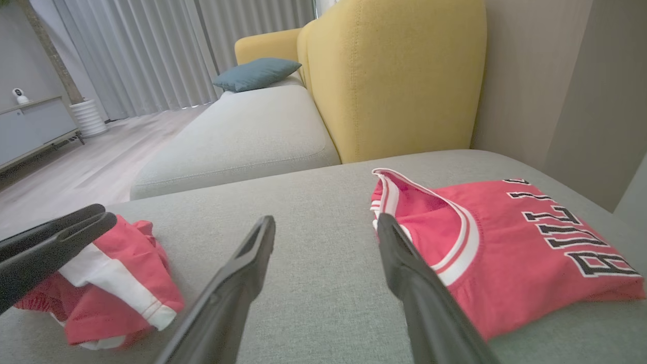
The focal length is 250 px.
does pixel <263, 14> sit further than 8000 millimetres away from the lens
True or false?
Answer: False
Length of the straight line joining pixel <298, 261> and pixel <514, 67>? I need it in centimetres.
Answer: 54.5 centimetres
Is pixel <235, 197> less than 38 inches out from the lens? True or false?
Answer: True
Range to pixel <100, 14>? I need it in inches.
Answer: 117.8 inches
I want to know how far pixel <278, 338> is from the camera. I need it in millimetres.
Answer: 196 millimetres
